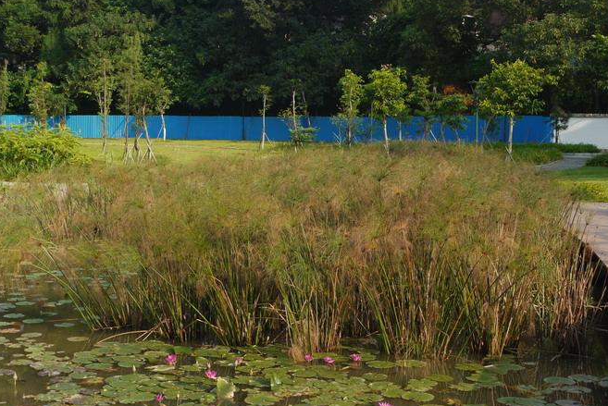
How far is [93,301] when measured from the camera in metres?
5.94

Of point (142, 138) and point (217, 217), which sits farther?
point (142, 138)

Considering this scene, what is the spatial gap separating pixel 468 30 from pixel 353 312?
96.6ft

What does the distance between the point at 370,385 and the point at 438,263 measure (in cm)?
104

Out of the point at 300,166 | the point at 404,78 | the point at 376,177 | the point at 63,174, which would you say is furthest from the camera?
the point at 404,78

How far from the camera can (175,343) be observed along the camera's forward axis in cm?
548

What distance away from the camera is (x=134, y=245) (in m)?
5.81

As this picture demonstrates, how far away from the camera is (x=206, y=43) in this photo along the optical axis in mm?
40252

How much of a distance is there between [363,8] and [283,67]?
5675mm

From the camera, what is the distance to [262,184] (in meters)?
6.34

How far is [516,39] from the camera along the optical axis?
2814 cm

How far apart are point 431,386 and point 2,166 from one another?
35.0 feet

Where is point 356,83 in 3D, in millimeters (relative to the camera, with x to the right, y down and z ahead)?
(1849, -4184, 26769)

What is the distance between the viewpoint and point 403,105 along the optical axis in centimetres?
2548

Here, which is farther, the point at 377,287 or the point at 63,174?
the point at 63,174

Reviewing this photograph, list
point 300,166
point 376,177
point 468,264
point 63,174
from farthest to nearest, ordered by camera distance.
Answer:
point 63,174
point 300,166
point 376,177
point 468,264

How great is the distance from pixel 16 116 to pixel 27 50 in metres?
4.41

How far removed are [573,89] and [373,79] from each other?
8059mm

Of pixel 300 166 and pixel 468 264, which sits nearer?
pixel 468 264

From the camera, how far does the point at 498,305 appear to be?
16.9 ft

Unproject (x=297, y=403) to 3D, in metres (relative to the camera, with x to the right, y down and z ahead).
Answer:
(-0.04, 1.15, 4.37)

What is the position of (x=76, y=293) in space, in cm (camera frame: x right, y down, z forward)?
(-175, 70, 586)

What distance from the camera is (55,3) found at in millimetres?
41351
